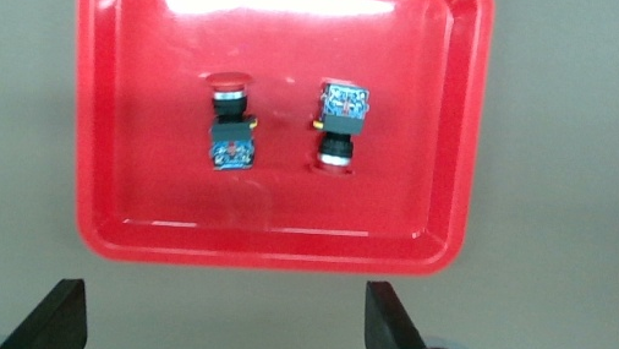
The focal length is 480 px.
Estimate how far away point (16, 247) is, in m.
0.426
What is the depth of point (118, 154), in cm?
41.3
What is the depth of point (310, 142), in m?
0.416
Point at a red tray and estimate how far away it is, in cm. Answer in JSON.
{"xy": [143, 180], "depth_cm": 41.8}
